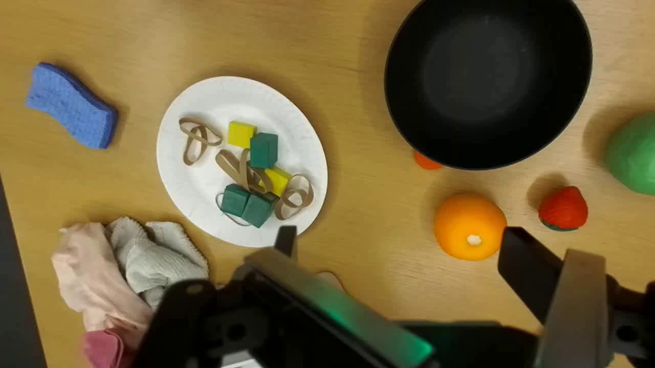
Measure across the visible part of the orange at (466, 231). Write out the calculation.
Actual span ≈ 7.3 cm
Edges: (460, 259), (476, 195)
Apparent span = √((476 − 460)² + (259 − 195)²) = 66 px
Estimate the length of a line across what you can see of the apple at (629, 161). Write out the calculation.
Actual span ≈ 6.4 cm
Edges: (629, 122), (629, 188)
Apparent span = 188 − 122 = 66 px
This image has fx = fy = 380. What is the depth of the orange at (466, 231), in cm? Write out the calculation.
Depth = focal length × actual span ÷ apparent span = 380 × 7.3 ÷ 66 = 42.0 cm
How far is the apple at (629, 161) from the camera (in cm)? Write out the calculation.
Depth = focal length × actual span ÷ apparent span = 380 × 6.4 ÷ 66 = 36.8 cm
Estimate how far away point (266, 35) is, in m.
0.435
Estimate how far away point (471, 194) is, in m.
0.425
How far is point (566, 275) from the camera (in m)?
0.111
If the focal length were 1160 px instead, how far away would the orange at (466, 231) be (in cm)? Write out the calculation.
Depth = focal length × actual span ÷ apparent span = 1160 × 7.3 ÷ 66 = 128.3 cm
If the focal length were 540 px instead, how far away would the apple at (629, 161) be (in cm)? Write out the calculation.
Depth = focal length × actual span ÷ apparent span = 540 × 6.4 ÷ 66 = 52.4 cm
